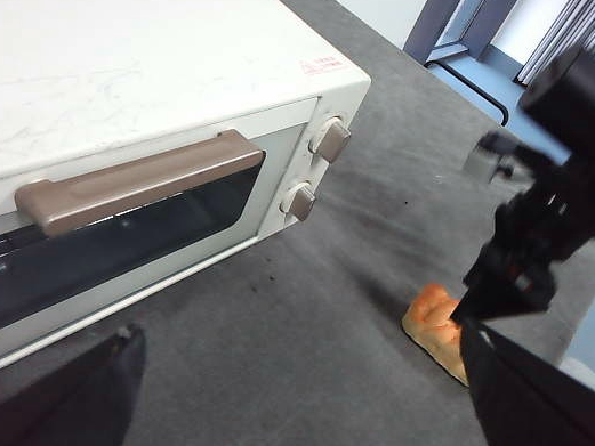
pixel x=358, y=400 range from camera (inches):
18
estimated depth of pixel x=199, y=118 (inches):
12
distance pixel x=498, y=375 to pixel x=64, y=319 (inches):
13
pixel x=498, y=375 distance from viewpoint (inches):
4
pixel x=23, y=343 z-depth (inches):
14
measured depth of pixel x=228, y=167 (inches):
12
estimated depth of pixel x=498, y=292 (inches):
17
